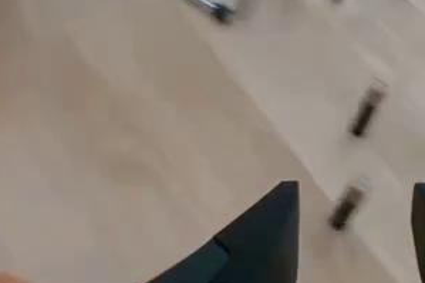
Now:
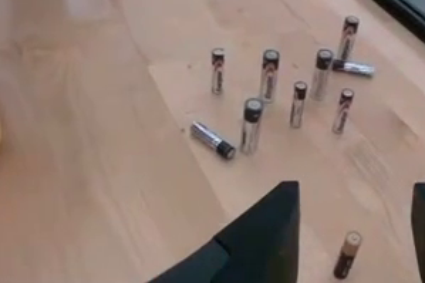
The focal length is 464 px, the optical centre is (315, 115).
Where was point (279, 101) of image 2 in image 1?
out of view
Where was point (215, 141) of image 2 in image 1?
[208, 6]
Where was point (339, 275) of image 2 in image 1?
[359, 134]
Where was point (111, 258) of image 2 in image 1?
[114, 120]
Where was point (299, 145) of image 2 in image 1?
[300, 13]
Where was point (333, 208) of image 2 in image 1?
[343, 73]
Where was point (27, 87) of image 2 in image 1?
out of view
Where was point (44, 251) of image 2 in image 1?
[35, 113]
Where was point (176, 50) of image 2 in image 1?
out of view
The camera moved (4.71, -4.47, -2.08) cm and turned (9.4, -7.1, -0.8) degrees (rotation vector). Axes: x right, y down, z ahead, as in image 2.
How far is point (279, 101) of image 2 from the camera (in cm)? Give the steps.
In image 1: out of view, so can't triangulate
Estimated depth ≈ 42.0 cm
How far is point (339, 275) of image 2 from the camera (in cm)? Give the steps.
In image 1: (359, 134)
Lens distortion: small
With the camera's turn undone = (359, 134) rotated by (-9.4, 7.1, 0.8) degrees = (419, 214)
Shift in x = 419 - 339 = 80 px
Pixels from centre = 419 - 315 = 104 px
Depth = (focal length × move right - pixels from centre × move ahead) / shift = (464 × 4.71 - 104 × (-2.08)) / 80 = (2185.44 - (-216.32)) / 80 = 2401.76 / 80 = 30.0 cm
